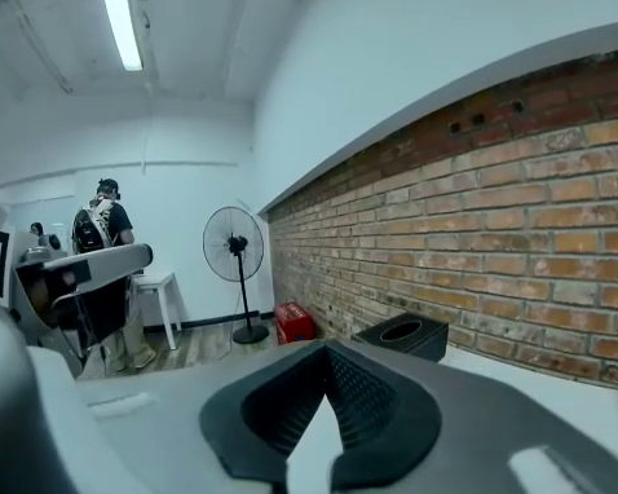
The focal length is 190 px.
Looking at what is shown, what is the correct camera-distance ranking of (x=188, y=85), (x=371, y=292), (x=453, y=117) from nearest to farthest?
(x=453, y=117) → (x=371, y=292) → (x=188, y=85)

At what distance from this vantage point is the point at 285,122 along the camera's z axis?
142.2 centimetres

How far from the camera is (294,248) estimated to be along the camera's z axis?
1.876 m

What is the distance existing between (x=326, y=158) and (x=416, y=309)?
0.797 m

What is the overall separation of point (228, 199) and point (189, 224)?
638 millimetres

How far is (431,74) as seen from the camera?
37.0 centimetres

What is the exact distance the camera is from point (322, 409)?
0.312m

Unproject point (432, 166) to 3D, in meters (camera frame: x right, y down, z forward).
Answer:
(0.419, -0.278, 0.564)

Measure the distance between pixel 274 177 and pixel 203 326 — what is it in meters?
2.249

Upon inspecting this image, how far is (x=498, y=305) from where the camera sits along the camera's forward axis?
15.68 inches

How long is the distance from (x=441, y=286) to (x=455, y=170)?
0.387 meters

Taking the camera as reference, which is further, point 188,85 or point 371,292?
point 188,85

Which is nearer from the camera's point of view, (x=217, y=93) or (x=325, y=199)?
(x=325, y=199)

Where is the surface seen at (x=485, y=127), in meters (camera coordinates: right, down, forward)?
(0.502, -0.346, 0.380)

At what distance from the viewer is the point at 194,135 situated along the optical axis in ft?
7.977

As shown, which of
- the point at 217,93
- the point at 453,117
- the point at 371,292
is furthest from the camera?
the point at 217,93

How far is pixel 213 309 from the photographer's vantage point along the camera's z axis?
2595mm

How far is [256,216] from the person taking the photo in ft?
9.181

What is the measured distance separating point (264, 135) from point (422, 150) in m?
1.979

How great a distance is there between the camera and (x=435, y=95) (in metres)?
0.395

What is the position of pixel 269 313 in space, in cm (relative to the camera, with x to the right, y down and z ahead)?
(-61.7, 103.0, 293.6)

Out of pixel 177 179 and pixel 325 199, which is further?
pixel 177 179

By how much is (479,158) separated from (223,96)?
350.6 cm
